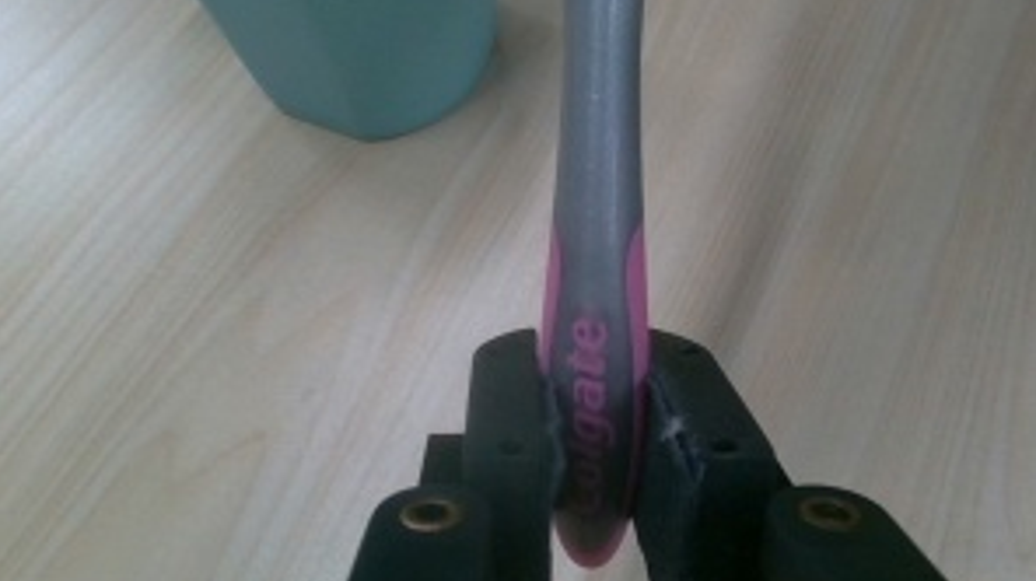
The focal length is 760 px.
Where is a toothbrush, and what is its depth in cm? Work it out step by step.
Pixel: (596, 327)
Opposite edges: (552, 246), (643, 246)
Apparent size = 643 - 552 = 91 px
True size ≈ 1.1 cm
Distance from the camera = focal length × true size / apparent size = 760 × 1.1 / 91 = 9.2 cm
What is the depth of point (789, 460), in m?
0.17
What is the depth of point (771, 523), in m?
0.07
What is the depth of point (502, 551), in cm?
7.7
